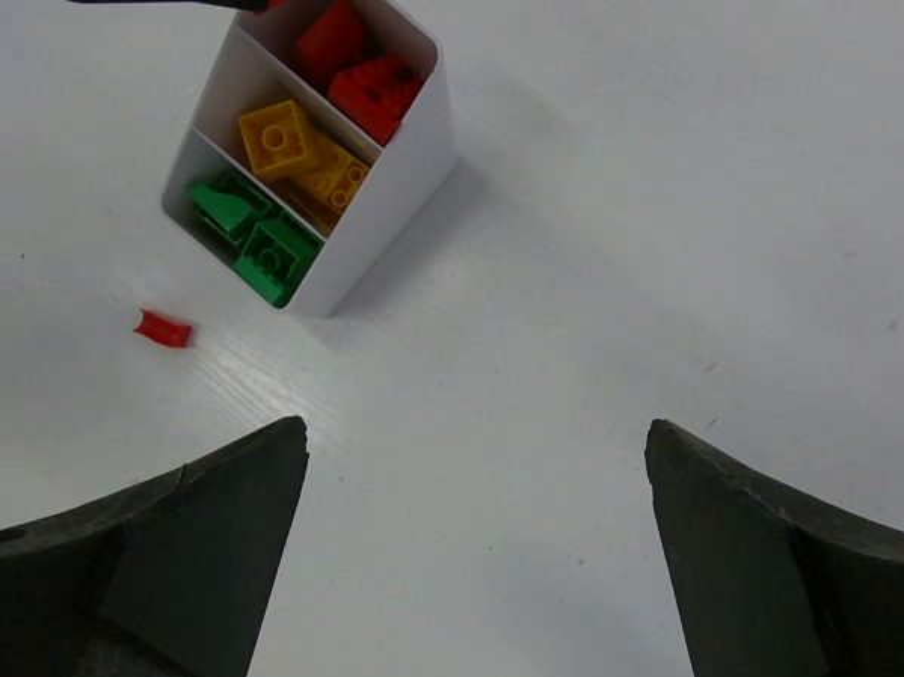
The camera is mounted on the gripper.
Q: Right or left: which way to slide the gripper toward the white three-compartment tray at [252, 76]? Answer in a sentence.
A: To bring the tool in line with the white three-compartment tray at [252, 76], nudge it left.
Q: What is the projected distance from the fingertips to the white three-compartment tray at [252, 76] along the approach direction? I need it in centimetres. Answer in a sentence.
A: Only counting the approach direction, the white three-compartment tray at [252, 76] is forward of the fingertip plane by 22.4 cm.
